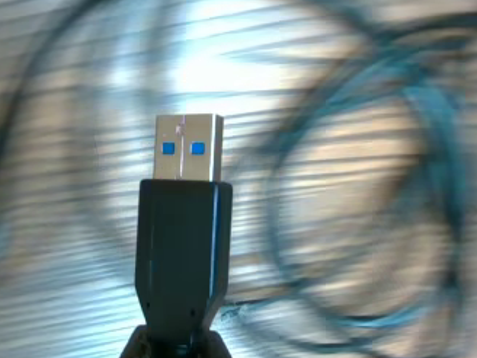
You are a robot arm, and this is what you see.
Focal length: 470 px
Question: Planning a pinch grasp on the silver USB plug: how wide is it?
Answer: 13 millimeters

Question: Camera-to-silver USB plug range?
1. 52 millimeters
2. 178 millimeters
3. 329 millimeters
4. 96 millimeters
Answer: 4. 96 millimeters

